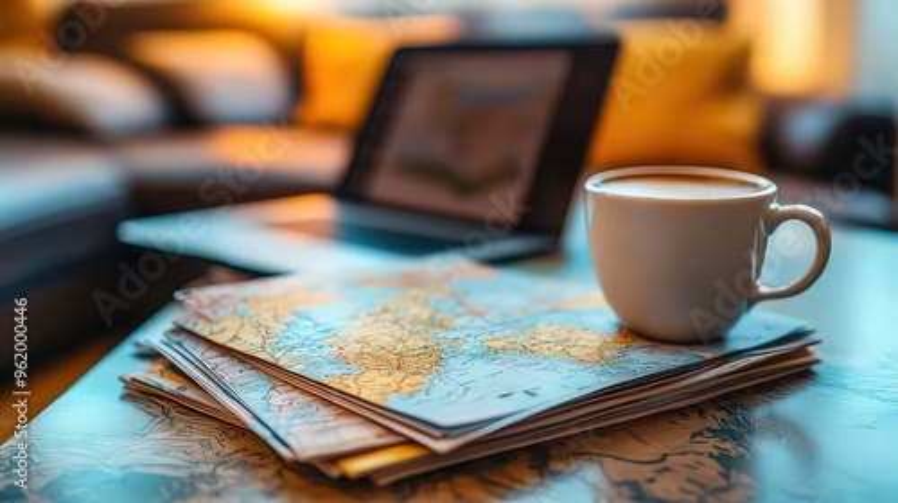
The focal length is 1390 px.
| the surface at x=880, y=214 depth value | 120.4 cm. |
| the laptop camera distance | 95.1 cm. |
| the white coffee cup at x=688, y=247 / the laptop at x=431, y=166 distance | 29.7 cm. |
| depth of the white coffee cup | 69.1 cm. |
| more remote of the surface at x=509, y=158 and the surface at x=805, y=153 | The surface at x=805, y=153. |
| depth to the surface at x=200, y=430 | 66.4 cm. |
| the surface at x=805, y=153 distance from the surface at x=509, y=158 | 46.8 cm. |
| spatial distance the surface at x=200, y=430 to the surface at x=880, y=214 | 74.1 cm. |
